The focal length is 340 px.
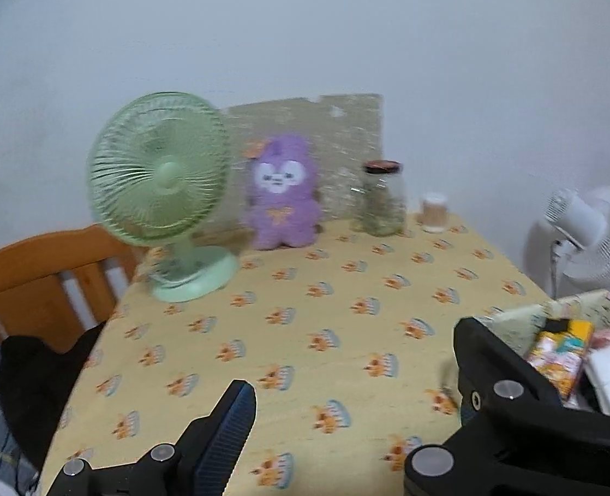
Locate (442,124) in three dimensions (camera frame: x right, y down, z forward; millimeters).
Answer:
(295, -288, 677)

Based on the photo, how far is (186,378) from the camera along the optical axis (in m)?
0.367

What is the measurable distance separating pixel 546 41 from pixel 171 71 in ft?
2.895

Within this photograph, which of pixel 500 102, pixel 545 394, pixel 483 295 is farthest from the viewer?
pixel 500 102

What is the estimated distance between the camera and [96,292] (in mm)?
749

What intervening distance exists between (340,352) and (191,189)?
0.966 feet

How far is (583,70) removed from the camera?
1.946 feet

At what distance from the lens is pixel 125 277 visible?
2.436ft

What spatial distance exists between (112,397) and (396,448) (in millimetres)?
343

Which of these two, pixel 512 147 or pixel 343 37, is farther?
pixel 512 147

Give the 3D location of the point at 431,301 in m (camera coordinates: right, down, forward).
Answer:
(0.176, 0.073, 0.441)

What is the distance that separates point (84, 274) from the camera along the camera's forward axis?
0.726m

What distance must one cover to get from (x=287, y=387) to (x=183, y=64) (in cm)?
63.3

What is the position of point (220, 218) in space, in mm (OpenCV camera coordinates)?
(-190, -68, 739)

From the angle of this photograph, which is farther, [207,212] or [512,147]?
[512,147]

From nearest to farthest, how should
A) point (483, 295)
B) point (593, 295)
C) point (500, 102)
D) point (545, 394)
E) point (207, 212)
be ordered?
point (545, 394), point (593, 295), point (483, 295), point (207, 212), point (500, 102)

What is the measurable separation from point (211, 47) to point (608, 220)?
38.36 inches

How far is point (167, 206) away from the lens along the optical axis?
0.433m

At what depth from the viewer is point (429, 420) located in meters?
0.271

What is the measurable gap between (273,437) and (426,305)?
0.274 meters

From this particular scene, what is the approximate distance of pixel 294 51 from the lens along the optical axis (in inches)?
23.69

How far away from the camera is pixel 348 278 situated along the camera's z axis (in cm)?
52.4

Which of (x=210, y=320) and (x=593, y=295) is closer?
(x=593, y=295)
